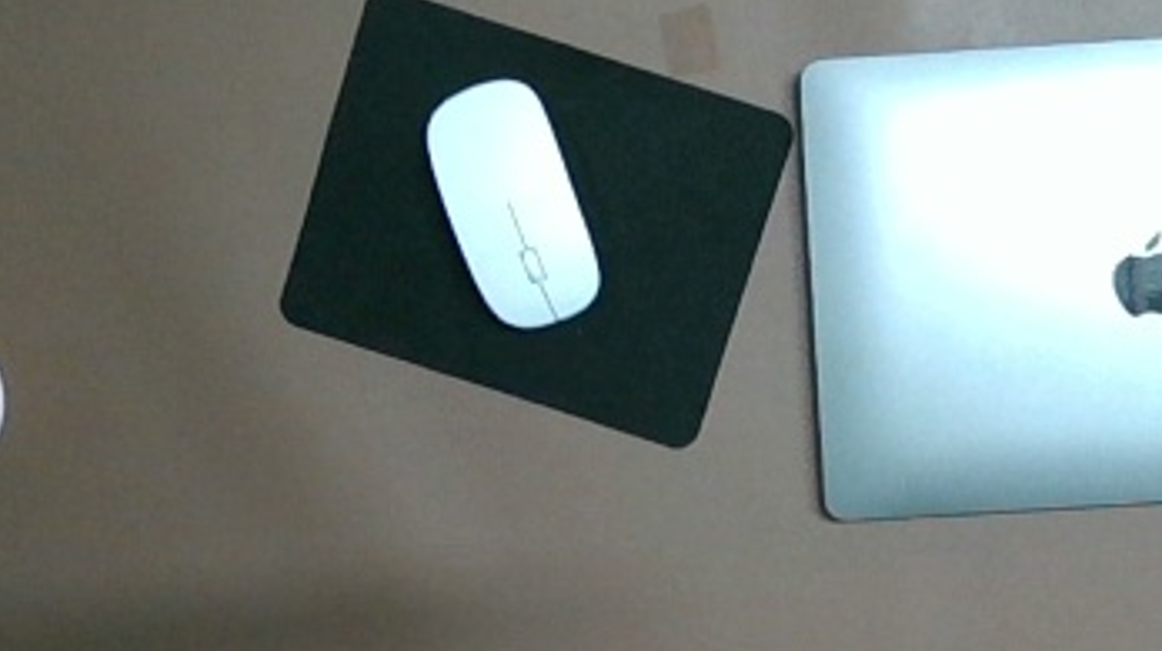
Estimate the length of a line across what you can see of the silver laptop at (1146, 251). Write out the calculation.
Physical size ≈ 20.6 cm
Edges: (1134, 46), (1161, 499)
Size in pixels = √((1161 - 1134)² + (499 - 46)²) = 454 px
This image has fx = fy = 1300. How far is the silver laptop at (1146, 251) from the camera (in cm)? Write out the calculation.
Depth = focal length · physical size / size in pixels = 1300 · 20.6 / 454 = 59.0 cm
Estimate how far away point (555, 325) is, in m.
0.605
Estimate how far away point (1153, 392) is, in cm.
59.5
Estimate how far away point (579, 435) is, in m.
0.611
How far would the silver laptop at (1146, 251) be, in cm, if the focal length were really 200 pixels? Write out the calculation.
Depth = focal length · physical size / size in pixels = 200 · 20.6 / 454 = 9.1 cm
